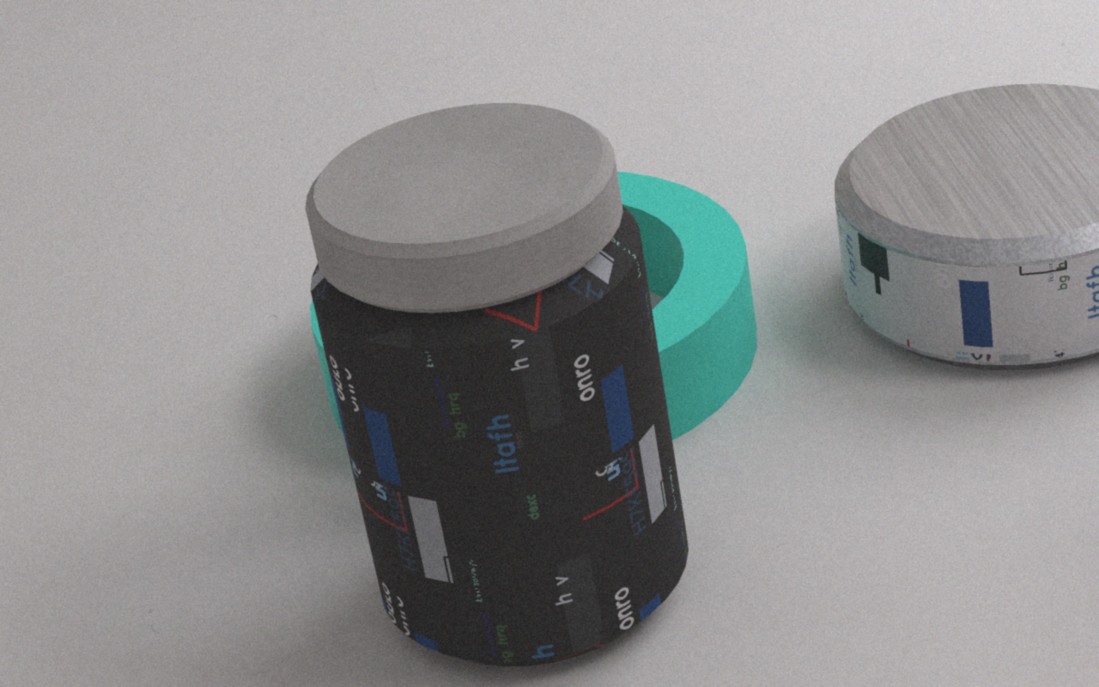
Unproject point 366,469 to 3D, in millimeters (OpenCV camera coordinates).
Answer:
(-36, 25, 512)

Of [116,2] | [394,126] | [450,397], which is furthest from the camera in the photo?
[116,2]

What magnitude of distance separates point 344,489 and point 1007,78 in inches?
9.52

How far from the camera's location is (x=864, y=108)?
71.8 centimetres

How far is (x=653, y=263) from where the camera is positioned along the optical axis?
2.108 feet

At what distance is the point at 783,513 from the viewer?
55.9 cm

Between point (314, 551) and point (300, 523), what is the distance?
0.013m

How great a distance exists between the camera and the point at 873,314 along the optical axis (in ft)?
1.987

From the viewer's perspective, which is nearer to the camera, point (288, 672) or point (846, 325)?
point (288, 672)

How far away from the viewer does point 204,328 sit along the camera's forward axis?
66.9 centimetres

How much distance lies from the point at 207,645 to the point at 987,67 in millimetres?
301

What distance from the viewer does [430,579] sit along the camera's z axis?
515 millimetres

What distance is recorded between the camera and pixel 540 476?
49.7 centimetres

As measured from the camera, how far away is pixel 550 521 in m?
0.503

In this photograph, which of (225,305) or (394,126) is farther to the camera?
(225,305)

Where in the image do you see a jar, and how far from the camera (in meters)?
(498, 381), 0.485 meters

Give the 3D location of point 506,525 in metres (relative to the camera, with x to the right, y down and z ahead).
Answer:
(-0.008, 0.035, 0.502)

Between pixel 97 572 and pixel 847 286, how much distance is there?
18.9 cm
